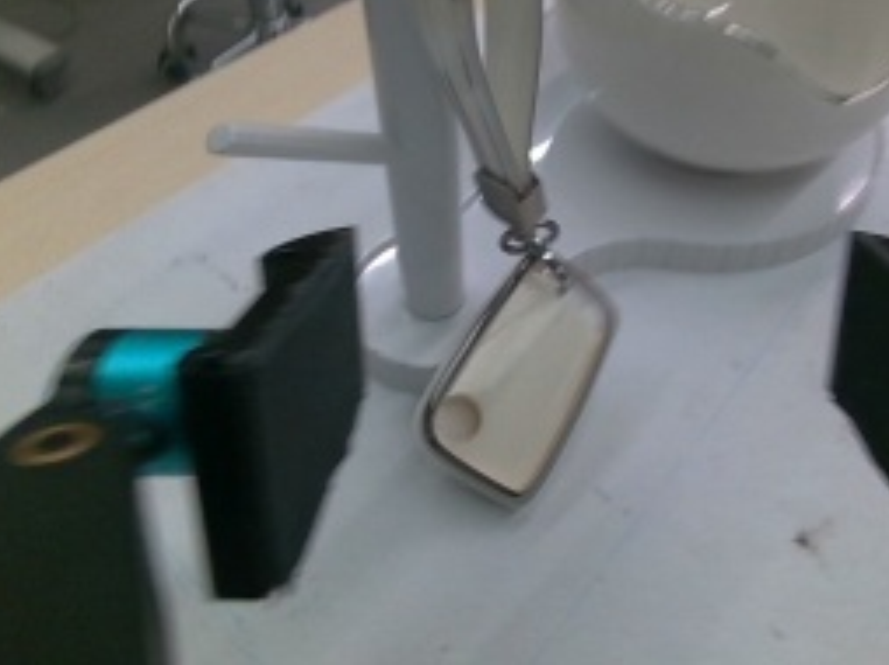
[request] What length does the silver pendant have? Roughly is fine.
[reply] 3 inches.
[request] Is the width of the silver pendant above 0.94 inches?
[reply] Yes.
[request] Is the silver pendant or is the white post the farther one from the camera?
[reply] The silver pendant.
